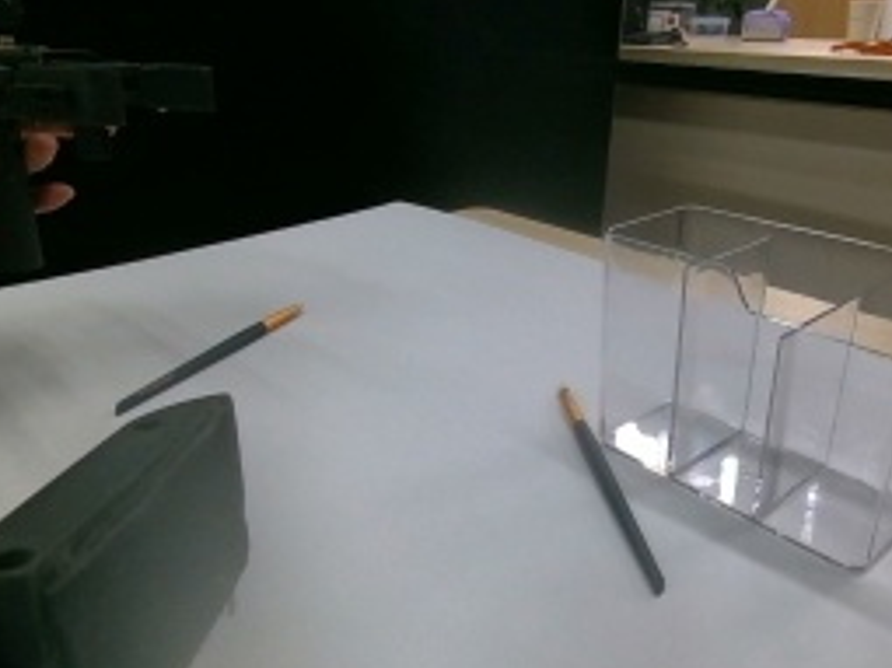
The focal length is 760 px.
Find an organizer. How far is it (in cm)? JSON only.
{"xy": [788, 330], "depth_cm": 25.7}
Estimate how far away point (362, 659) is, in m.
0.24
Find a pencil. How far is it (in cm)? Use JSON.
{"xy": [246, 334], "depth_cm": 45.7}
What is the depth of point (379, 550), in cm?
28.9
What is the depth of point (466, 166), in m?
1.29
